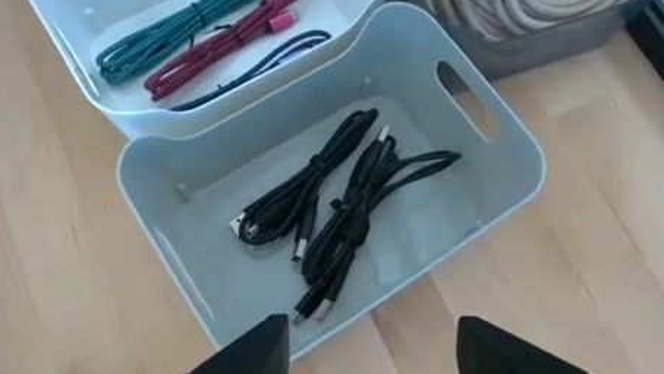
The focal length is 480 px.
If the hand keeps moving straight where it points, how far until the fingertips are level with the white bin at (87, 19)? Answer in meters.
Approximately 0.275 m
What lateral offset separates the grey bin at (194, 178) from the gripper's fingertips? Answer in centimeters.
10.2 cm left
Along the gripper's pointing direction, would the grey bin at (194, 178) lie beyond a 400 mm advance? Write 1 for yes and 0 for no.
0
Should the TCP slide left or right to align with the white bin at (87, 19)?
Left
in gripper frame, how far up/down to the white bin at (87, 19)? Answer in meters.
0.094 m up
